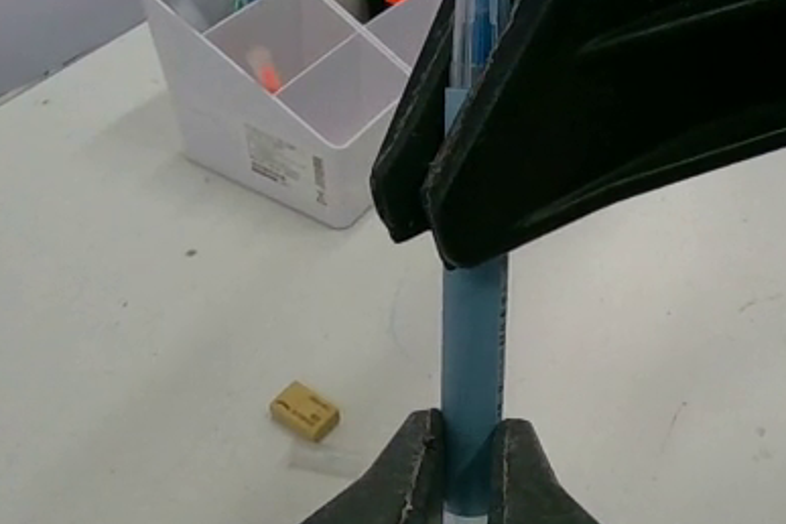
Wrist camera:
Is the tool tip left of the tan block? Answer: No
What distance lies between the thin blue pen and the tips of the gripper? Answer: 2.4 centimetres
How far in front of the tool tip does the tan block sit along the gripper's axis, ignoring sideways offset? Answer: 16.9 centimetres
